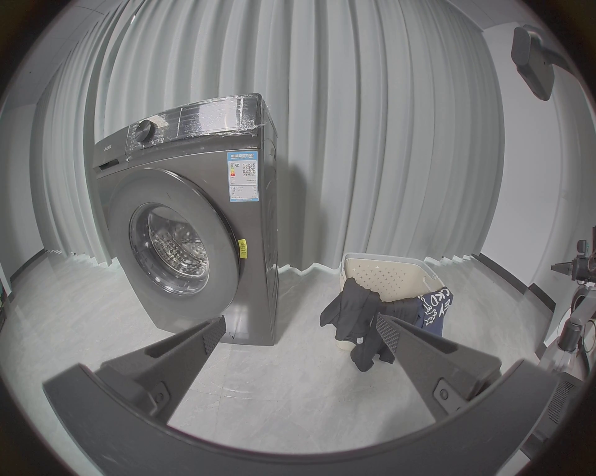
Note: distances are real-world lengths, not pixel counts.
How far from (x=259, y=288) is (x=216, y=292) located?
12.4 centimetres

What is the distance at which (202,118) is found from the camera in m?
0.265

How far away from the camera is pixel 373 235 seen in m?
1.105

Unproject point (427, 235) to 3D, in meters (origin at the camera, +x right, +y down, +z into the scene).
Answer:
(1.051, -0.012, 1.097)

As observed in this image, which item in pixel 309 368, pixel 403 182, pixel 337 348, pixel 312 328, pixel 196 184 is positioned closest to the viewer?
pixel 196 184

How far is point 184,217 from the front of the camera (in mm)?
335

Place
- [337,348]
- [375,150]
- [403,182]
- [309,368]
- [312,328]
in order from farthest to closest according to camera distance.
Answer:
[403,182], [375,150], [312,328], [337,348], [309,368]

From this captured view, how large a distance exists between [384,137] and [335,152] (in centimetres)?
33.0

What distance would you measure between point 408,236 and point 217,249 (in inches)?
48.76

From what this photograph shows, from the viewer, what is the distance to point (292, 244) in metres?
1.063

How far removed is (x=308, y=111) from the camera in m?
0.708

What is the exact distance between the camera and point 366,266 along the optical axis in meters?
0.668

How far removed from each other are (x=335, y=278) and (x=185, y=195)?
977mm

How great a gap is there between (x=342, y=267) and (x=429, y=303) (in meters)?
0.314

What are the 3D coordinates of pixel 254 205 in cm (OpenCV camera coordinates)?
(-9.9, -7.2, 35.6)

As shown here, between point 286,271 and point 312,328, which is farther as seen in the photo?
point 286,271

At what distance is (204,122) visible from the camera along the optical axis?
268 millimetres

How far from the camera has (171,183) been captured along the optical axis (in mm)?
285

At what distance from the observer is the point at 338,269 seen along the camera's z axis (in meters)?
1.121

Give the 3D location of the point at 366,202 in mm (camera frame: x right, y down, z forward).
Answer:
(425, -220, 950)

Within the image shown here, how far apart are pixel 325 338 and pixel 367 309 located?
34.2cm

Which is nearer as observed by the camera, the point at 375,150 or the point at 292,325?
the point at 292,325
